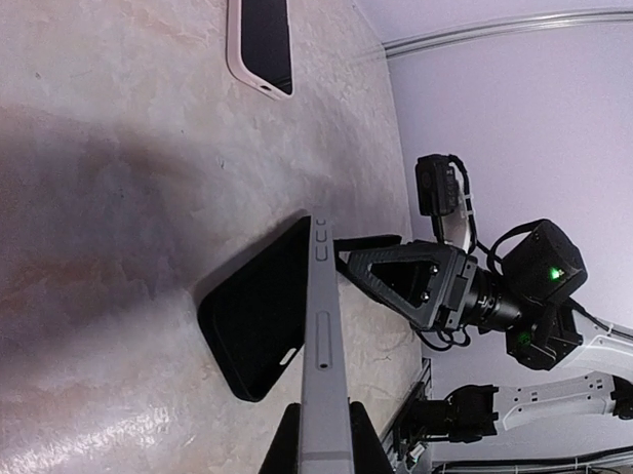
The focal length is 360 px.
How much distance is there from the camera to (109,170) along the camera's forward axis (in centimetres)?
14.5

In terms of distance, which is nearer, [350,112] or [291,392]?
[291,392]

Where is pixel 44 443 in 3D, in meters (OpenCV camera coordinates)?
(-0.105, 0.080, 0.096)

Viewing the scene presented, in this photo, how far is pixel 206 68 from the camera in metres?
0.211

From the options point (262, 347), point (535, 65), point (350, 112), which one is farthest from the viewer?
point (535, 65)

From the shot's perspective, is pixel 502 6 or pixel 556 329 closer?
pixel 556 329

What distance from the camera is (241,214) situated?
0.761 feet

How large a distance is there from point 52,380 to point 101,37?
15.7 cm

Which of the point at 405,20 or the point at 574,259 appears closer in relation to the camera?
the point at 574,259

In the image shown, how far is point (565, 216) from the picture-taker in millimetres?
630

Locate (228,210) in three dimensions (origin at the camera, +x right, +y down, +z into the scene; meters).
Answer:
(-0.055, -0.016, 0.220)

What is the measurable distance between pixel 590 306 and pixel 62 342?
831 mm

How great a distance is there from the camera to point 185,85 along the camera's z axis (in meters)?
0.193

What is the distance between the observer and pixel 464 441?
48.3 centimetres

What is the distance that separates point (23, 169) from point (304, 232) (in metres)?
0.214

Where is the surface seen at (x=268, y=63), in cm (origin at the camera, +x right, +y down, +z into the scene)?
(-3.7, -13.4, 25.6)

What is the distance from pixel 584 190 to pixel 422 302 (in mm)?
617

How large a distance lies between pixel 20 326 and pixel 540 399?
1.949 ft

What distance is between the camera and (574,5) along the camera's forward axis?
22.28 inches

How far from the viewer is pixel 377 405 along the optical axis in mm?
425

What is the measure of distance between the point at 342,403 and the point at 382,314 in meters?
0.422

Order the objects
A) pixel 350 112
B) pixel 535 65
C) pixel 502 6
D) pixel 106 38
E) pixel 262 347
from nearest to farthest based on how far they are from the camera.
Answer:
pixel 106 38, pixel 262 347, pixel 350 112, pixel 502 6, pixel 535 65

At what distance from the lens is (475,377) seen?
0.704m
